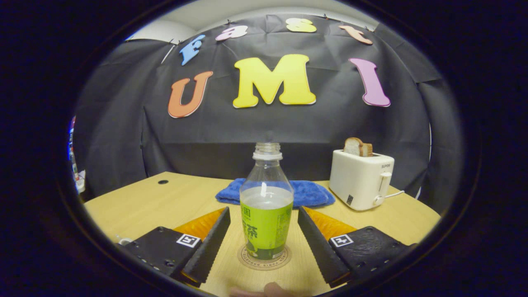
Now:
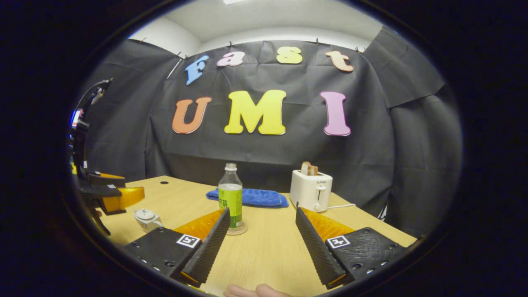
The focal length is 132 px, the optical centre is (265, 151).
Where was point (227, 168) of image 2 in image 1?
[258, 154]
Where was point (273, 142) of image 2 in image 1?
[301, 114]
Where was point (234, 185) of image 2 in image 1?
[280, 193]
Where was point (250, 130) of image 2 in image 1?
[268, 101]
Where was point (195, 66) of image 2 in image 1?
[191, 46]
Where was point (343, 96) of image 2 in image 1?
[373, 65]
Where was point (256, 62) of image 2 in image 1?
[264, 32]
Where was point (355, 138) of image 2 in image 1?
[392, 111]
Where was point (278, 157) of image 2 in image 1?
[310, 134]
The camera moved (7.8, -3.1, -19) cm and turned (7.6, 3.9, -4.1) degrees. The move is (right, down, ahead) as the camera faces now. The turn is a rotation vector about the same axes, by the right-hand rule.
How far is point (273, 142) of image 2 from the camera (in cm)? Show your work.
In image 1: (301, 114)
Lens distortion: too large to triangulate
Depth ≈ 70.9 cm
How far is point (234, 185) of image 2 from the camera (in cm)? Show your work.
In image 1: (280, 193)
Lens distortion: too large to triangulate
Depth ≈ 30.5 cm
